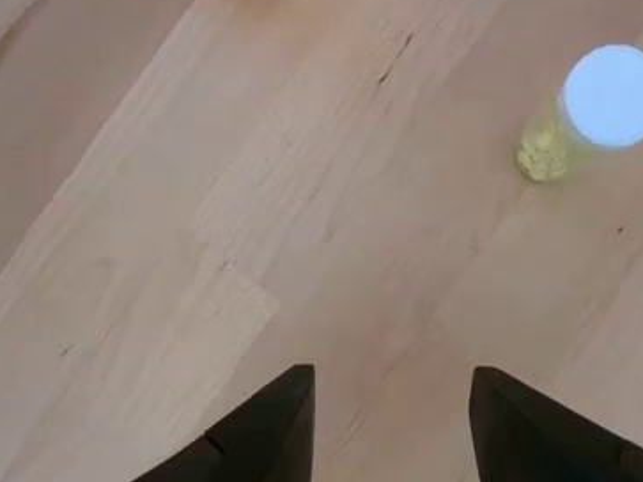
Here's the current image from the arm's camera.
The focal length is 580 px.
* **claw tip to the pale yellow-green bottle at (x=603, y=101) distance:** 10 centimeters.
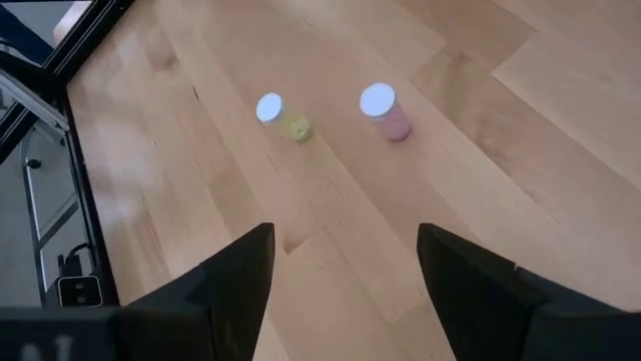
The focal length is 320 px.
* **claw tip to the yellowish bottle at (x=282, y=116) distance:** 19 centimeters.
